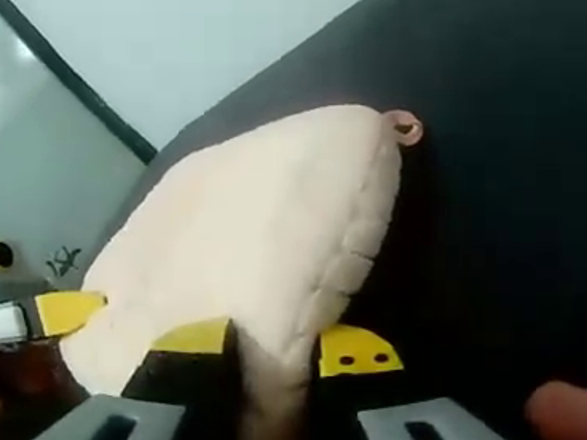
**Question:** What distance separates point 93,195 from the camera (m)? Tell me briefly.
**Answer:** Point 93,195 lies at roughly 0.954 m from the camera.

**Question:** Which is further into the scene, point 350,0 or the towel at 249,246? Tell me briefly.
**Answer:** Measured from the camera, the farther of point 350,0 and the towel at 249,246 is point 350,0.

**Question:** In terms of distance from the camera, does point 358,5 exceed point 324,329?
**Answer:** yes

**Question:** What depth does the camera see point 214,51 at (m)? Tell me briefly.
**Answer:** From the viewpoint of this photo, point 214,51 is 0.701 m away.

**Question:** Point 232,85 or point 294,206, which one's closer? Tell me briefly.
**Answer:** Weighing point 294,206 against point 232,85 for camera distance, the nearer is point 294,206.

